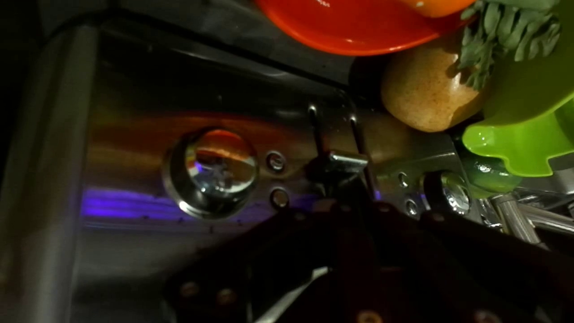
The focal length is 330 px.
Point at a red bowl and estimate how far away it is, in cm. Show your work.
Pixel: (345, 27)
Endpoints: (279, 27), (458, 27)
Size in the image = 458 - 279 = 179 px
Real size ~ 8.1 cm
Depth = focal length * real size / size in the image = 330 * 8.1 / 179 = 14.9 cm
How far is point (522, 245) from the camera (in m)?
0.104
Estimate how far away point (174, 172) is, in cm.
12.4
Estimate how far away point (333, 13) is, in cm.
14.5
